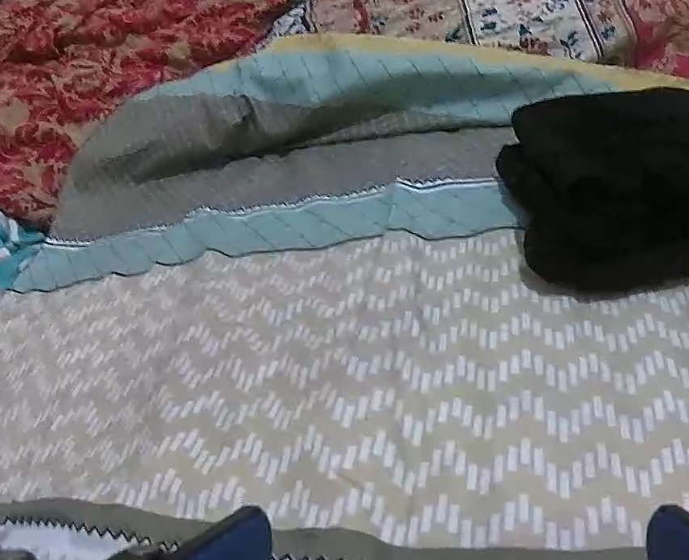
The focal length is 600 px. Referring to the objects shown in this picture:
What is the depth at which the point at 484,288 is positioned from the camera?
16.13 inches

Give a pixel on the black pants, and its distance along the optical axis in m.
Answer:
[654,190], 0.349 m

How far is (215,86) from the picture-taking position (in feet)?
2.381

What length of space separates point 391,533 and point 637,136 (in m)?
0.320

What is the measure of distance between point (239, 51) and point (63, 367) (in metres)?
0.563

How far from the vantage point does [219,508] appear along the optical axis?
0.307 m

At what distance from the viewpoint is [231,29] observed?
86.6cm

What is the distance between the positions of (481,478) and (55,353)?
39.7 cm

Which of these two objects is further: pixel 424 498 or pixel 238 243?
pixel 238 243

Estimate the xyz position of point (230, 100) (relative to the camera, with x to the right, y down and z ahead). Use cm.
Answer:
(-14.5, -22.1, 70.7)

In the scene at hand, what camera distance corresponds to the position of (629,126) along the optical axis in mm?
408

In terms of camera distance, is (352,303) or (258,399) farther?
(352,303)

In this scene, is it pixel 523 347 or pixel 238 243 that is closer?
pixel 523 347

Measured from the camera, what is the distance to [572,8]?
1.934 ft

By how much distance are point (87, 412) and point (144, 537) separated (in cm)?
14.9

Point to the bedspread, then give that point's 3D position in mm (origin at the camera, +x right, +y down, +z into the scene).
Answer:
(453, 383), at (63, 61, 345)

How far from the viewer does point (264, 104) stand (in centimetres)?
69.2

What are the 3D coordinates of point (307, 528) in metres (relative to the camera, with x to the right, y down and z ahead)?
(-0.022, 0.122, 0.282)

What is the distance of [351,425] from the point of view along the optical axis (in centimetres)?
32.9
